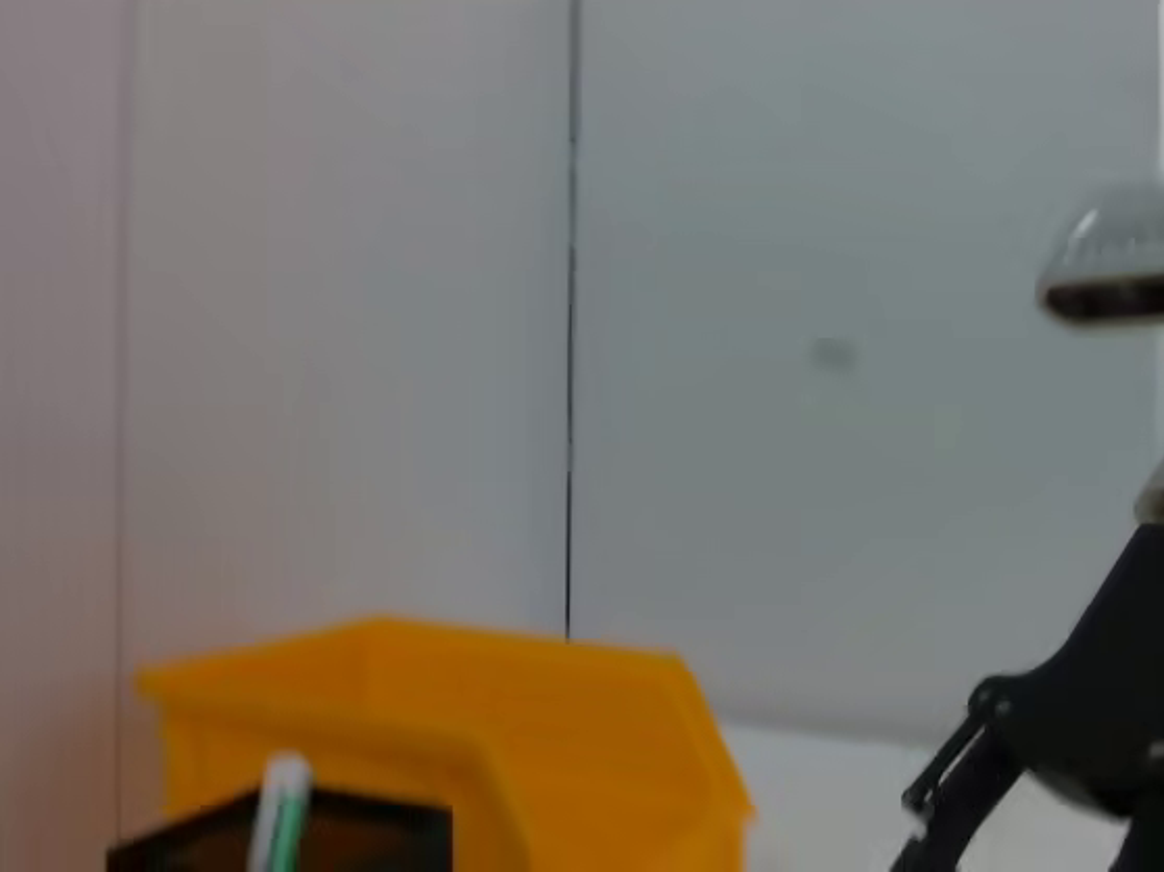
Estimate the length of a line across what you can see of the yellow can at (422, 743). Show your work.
True span ≈ 24.2 cm
Endpoints: (155, 708), (744, 787)
Span in the image = √((744 − 155)² + (787 − 708)²) = 594 px
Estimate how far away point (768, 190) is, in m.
0.874
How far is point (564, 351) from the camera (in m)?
0.925
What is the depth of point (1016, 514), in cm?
81.2
